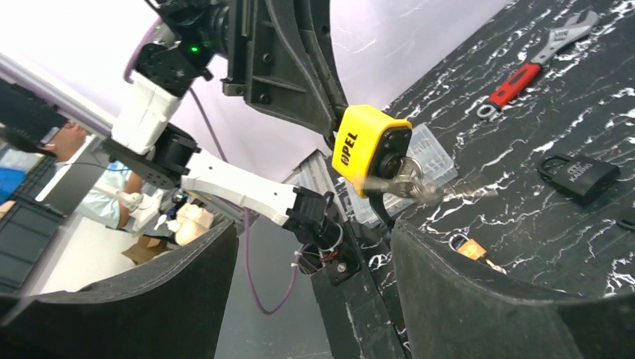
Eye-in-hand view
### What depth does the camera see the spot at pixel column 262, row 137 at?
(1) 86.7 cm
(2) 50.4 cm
1

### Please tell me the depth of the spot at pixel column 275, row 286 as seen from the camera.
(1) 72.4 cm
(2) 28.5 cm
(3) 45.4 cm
1

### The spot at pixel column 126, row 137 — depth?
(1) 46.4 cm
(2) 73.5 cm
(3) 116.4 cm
1

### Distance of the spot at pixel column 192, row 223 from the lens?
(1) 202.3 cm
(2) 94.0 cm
2

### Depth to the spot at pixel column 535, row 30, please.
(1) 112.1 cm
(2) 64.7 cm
2

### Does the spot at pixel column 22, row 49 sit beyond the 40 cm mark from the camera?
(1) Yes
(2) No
1

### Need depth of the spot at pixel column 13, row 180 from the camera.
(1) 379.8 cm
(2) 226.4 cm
2

